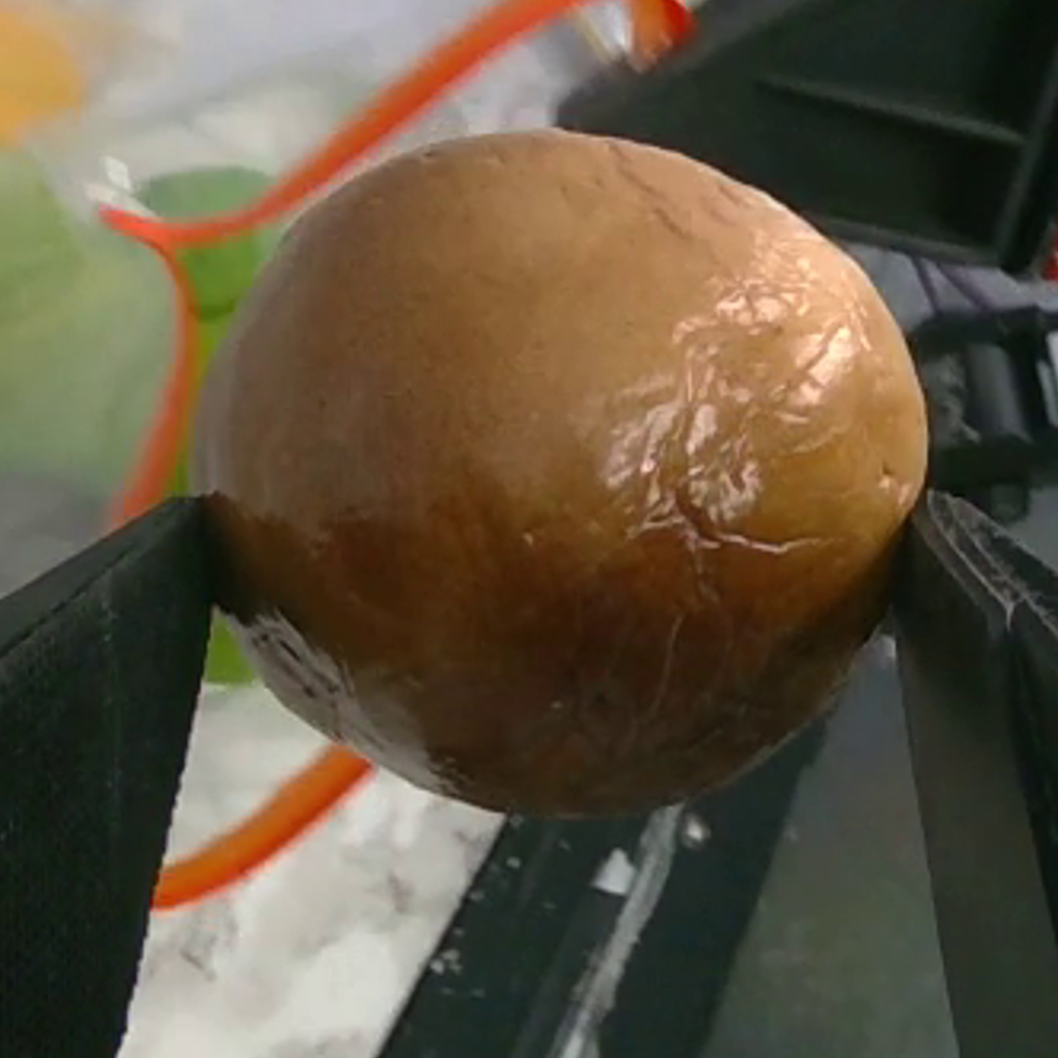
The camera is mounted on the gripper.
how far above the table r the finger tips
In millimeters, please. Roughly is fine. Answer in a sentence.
The drop is 275 mm.

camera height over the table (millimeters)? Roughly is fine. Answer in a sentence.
It's 381 mm up.

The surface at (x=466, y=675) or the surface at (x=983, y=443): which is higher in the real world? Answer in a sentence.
The surface at (x=466, y=675) is higher.

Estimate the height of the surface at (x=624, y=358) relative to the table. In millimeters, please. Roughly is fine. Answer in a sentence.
Its height is 304 mm.

